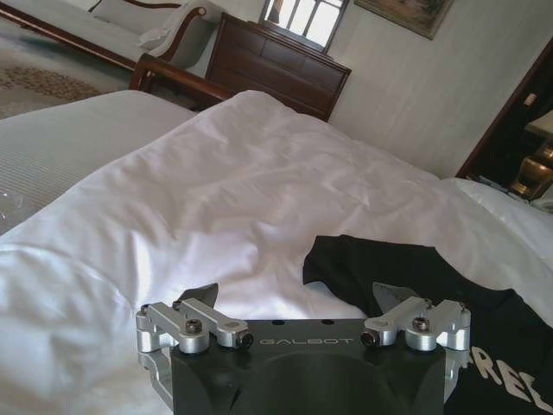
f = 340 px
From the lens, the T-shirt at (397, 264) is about 22 inches away.
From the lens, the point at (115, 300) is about 12 inches away.
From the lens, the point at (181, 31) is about 101 inches away.
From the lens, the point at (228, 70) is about 115 inches away.
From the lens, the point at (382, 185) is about 41 inches away.
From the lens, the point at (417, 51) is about 125 inches away.
